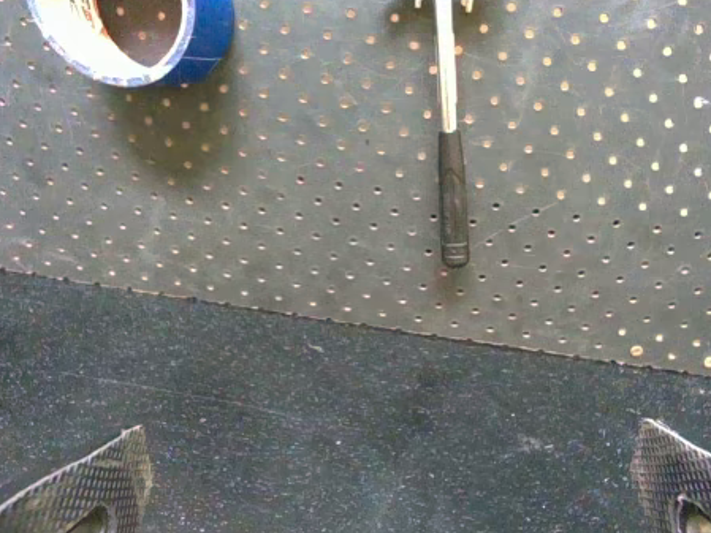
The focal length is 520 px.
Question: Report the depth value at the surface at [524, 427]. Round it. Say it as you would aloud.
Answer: Thirty centimetres

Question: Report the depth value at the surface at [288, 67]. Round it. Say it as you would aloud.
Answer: Thirty-two centimetres

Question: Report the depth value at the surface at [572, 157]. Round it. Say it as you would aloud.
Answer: Thirty-one centimetres

